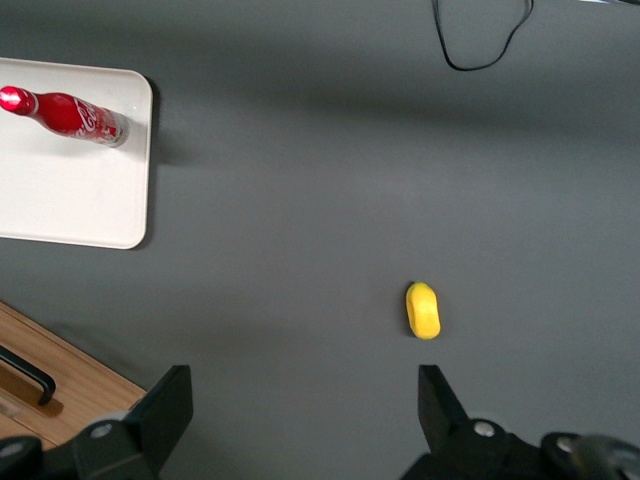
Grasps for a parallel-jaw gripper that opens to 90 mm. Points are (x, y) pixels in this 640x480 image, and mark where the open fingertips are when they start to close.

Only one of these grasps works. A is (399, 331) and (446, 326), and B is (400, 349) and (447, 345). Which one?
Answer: A

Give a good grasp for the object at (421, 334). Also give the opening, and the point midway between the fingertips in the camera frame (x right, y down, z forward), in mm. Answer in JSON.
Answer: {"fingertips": [[400, 311], [439, 307]], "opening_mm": 59, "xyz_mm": [144, 104, 582]}

